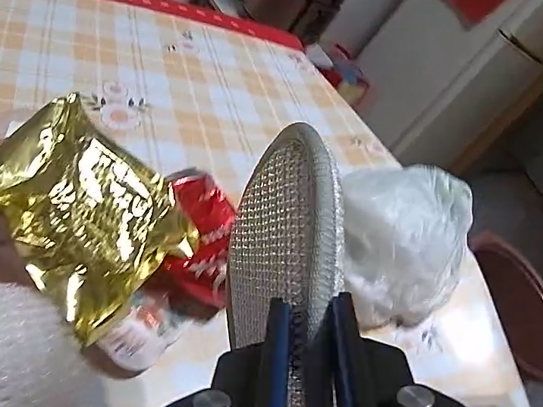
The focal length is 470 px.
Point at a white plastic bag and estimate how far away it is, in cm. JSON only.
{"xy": [406, 219], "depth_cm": 38.9}
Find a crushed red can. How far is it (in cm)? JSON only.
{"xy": [203, 273], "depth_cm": 29.7}
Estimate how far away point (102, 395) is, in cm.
24.4
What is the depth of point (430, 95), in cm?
173.9
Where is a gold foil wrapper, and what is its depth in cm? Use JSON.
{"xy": [94, 222], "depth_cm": 24.3}
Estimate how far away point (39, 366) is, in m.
0.193
